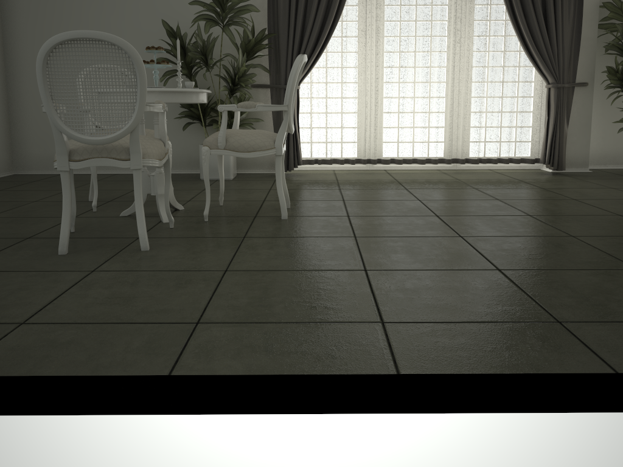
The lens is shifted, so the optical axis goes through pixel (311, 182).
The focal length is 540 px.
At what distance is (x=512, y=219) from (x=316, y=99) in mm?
2972

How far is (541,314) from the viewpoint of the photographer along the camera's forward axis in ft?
6.07

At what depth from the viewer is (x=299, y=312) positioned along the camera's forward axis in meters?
1.88

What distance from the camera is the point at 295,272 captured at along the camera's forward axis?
2.34m

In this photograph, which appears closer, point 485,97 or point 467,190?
point 467,190

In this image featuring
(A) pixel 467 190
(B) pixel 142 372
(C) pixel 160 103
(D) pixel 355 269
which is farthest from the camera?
(A) pixel 467 190

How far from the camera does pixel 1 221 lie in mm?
3431

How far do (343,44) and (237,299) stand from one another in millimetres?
4201

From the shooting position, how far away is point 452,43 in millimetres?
5695

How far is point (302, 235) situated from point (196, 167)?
10.6ft

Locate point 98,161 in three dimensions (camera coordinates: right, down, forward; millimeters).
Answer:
(-1045, -104, 2632)

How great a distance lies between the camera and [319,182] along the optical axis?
5167mm

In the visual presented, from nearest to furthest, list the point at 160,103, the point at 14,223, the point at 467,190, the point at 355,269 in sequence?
the point at 355,269 < the point at 160,103 < the point at 14,223 < the point at 467,190

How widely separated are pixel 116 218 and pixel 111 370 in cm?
218

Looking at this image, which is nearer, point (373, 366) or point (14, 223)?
point (373, 366)

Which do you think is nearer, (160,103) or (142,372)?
(142,372)

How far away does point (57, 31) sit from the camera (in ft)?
19.0

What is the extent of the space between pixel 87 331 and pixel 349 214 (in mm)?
2120

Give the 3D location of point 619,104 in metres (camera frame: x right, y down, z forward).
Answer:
(3.53, -0.90, 6.15)

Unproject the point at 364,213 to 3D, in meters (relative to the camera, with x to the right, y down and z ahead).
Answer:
(0.36, 0.21, 3.65)

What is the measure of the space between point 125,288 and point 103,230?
116cm

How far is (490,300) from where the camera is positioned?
198 centimetres

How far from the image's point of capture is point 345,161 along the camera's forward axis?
19.5ft
